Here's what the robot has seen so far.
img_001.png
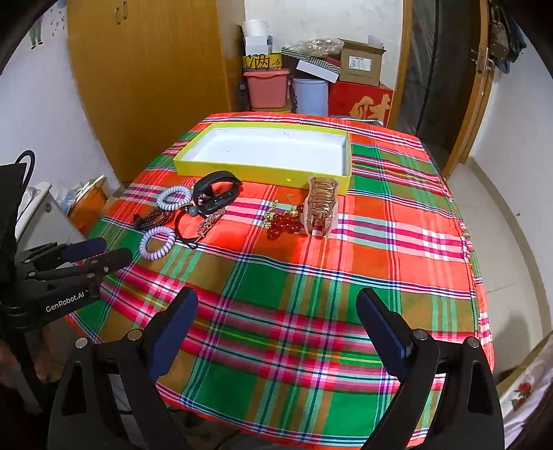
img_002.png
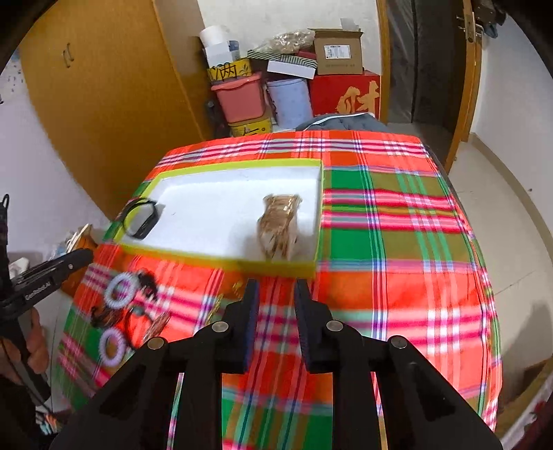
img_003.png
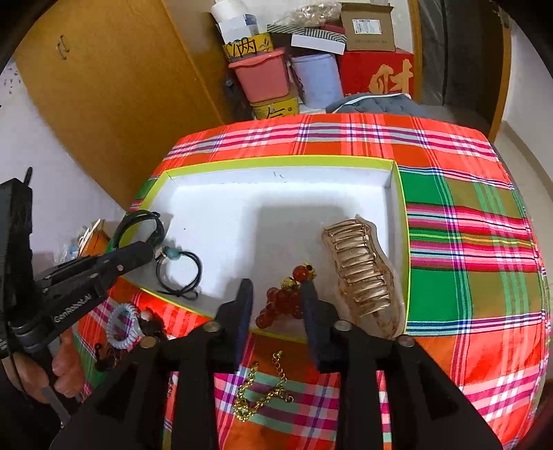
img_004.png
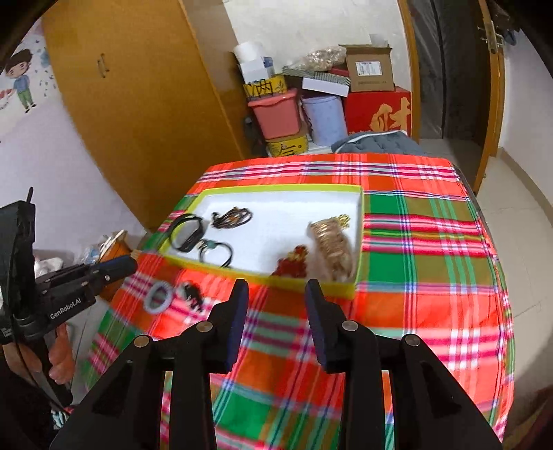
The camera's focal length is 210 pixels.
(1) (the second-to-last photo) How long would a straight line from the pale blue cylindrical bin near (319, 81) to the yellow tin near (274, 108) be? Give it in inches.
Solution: That's roughly 9.0 inches.
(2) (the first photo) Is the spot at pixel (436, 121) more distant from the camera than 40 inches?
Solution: Yes
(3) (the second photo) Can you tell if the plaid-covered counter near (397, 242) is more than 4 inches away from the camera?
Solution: Yes
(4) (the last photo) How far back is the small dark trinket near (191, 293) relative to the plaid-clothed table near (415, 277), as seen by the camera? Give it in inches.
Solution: Approximately 2.2 inches.
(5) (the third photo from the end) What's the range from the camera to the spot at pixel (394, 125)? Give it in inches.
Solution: The camera is 51.9 inches from the spot at pixel (394, 125).
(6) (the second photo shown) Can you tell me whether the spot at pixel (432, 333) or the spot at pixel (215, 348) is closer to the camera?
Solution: The spot at pixel (215, 348), by the look of it.
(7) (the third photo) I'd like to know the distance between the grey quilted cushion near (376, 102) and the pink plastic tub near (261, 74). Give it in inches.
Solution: About 17.8 inches apart.
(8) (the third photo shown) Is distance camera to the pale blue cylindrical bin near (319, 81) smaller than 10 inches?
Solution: No
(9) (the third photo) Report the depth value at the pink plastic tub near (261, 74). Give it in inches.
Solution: 25.8 inches, roughly.
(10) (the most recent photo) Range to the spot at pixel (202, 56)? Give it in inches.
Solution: Around 19.4 inches.
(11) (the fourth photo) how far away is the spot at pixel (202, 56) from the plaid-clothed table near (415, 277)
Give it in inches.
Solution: Roughly 31.5 inches.
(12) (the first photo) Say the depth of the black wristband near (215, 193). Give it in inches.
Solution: Maybe 11.4 inches.
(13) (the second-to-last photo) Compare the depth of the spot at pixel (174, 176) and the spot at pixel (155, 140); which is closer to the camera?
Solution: Closer: the spot at pixel (174, 176)
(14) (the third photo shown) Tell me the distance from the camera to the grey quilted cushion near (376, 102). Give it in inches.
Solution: 24.9 inches or so.
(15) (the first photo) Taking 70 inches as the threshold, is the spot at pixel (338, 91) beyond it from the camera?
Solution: No
